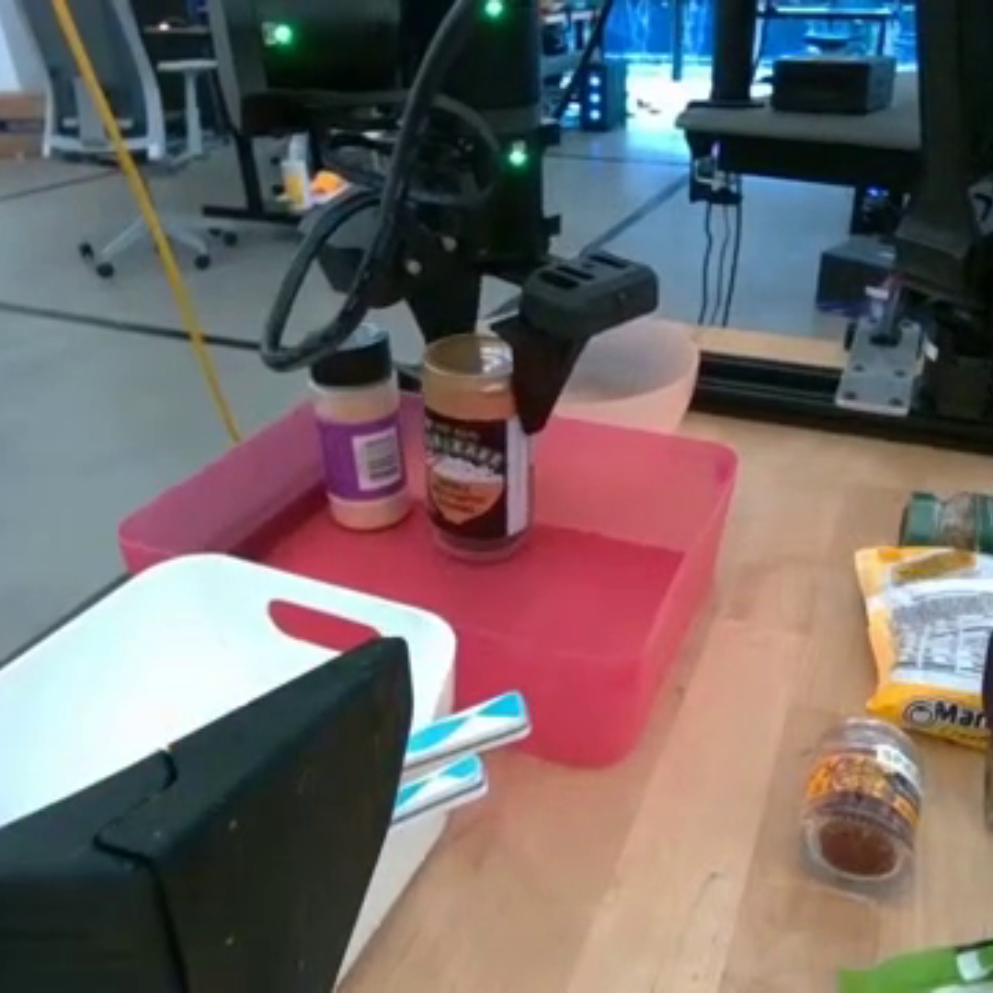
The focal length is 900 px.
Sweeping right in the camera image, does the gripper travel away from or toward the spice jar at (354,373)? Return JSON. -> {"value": "away from"}
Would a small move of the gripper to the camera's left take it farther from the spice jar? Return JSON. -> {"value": "no"}
